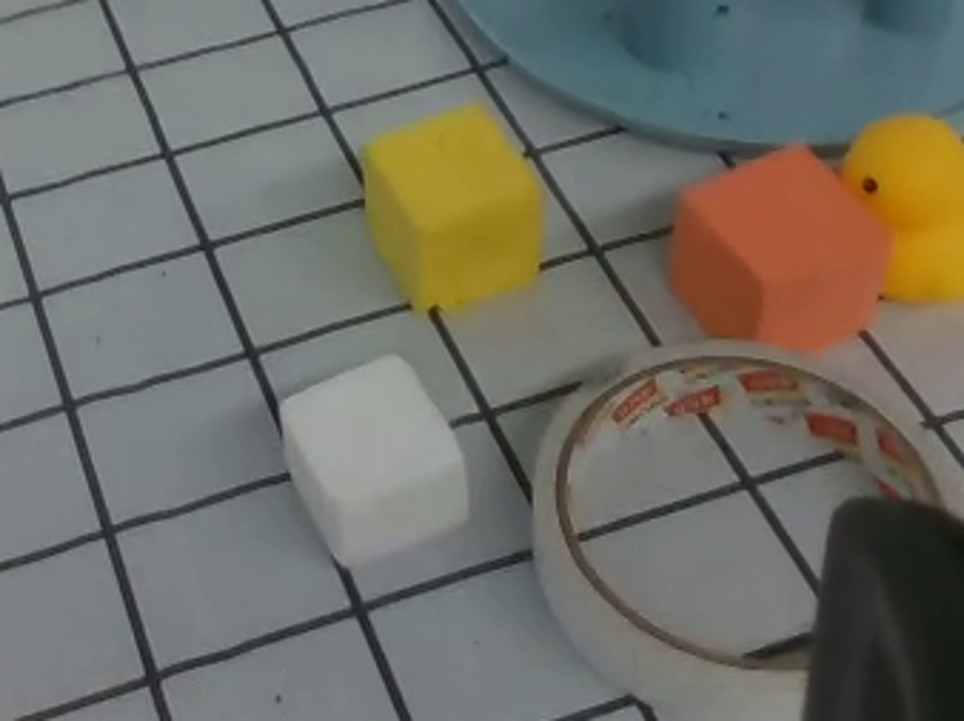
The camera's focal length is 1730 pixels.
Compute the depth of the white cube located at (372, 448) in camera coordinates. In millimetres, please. Close to 386 mm.
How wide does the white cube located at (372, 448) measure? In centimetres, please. Around 3.6 cm, I'd say.
